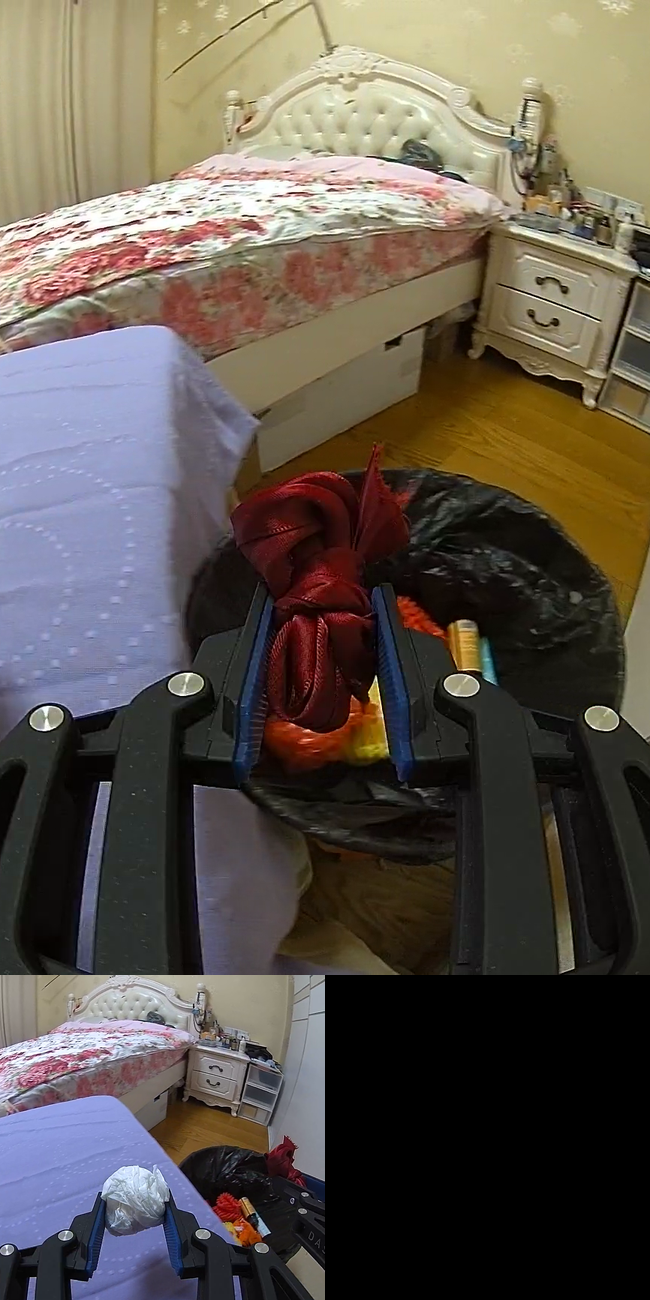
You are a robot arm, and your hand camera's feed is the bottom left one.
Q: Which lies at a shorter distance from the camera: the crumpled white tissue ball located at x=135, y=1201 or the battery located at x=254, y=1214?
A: The crumpled white tissue ball.
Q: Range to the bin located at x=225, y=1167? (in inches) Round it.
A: Roughly 15in.
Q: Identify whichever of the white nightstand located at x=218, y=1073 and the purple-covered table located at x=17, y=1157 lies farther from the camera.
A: The white nightstand is further away.
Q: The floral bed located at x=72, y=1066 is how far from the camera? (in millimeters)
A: It's about 672mm away.
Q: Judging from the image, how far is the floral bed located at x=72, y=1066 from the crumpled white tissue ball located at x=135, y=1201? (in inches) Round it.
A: Roughly 27in in a straight line.
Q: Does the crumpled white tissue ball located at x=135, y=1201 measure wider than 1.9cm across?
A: yes
